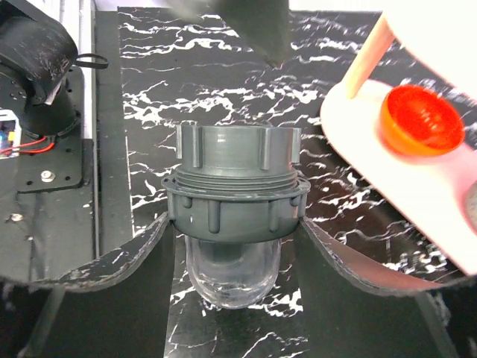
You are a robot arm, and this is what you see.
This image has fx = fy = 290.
<question>Where in the image can you see the red bowl? It may not be in the frame, in which case answer "n/a".</question>
<answer><417, 118></answer>
